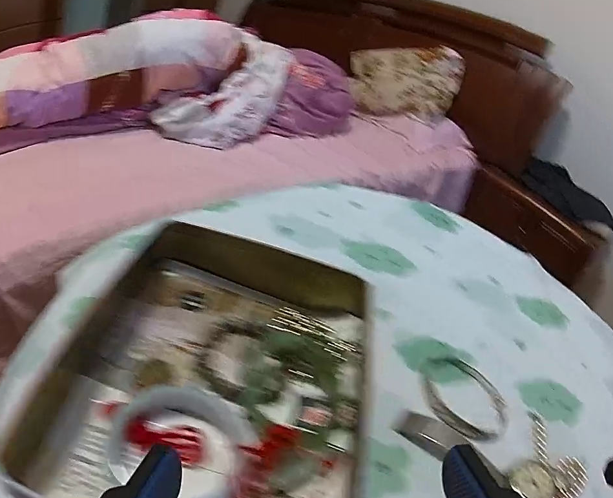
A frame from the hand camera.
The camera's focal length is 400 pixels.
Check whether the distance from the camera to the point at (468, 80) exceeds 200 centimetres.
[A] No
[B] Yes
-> A
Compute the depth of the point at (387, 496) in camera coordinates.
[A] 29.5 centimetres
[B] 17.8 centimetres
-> B
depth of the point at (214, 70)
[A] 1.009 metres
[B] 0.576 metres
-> A
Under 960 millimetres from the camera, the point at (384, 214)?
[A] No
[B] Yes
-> B
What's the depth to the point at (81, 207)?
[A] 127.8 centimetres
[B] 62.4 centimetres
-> B
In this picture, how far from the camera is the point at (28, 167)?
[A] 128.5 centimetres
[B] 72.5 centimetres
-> B
